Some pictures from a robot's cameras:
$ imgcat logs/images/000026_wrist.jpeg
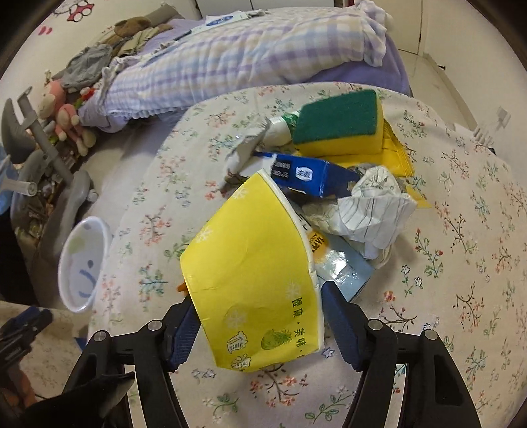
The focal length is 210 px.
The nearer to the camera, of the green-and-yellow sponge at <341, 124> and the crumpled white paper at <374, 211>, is the crumpled white paper.
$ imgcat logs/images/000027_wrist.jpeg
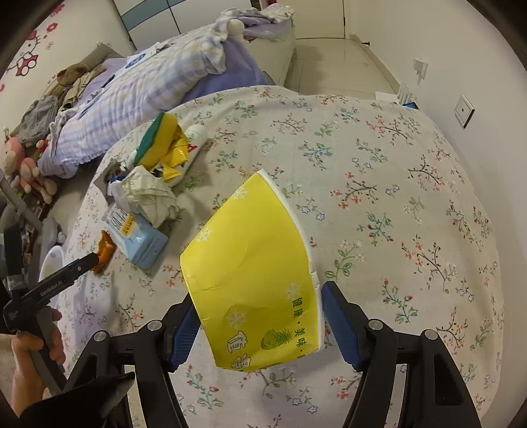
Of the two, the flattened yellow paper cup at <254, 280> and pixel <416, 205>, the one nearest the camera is the flattened yellow paper cup at <254, 280>.
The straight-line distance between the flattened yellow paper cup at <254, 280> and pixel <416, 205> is 22.1 cm.
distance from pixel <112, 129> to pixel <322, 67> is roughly 131.6 cm
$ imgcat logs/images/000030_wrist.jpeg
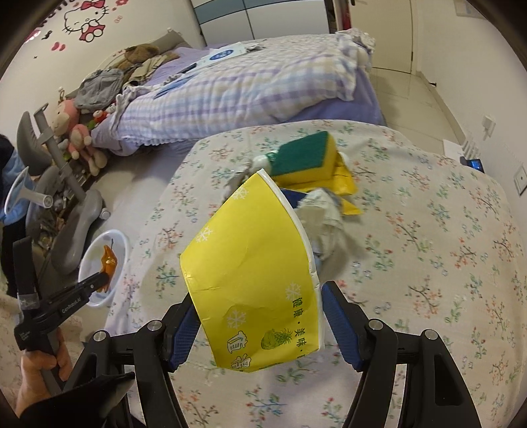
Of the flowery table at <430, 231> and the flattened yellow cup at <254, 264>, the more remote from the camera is the flowery table.
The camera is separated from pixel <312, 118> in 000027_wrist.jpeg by 29.5 cm.
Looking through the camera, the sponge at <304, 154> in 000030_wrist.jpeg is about 24.4 cm away.
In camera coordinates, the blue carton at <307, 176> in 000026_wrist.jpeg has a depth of 13.0 cm.
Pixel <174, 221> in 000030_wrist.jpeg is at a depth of 32.6 cm.
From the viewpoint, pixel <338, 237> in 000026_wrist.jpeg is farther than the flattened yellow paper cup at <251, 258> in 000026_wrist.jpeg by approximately 4.1 cm.
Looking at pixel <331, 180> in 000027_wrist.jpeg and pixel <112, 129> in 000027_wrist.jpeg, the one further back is pixel <112, 129> in 000027_wrist.jpeg.
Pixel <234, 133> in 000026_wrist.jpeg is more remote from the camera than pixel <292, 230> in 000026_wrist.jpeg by 16.7 cm.
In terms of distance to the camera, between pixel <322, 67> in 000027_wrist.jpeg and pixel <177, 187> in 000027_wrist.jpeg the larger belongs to pixel <322, 67> in 000027_wrist.jpeg.
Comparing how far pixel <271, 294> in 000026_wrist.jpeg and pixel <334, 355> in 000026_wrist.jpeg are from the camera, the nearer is pixel <271, 294> in 000026_wrist.jpeg.
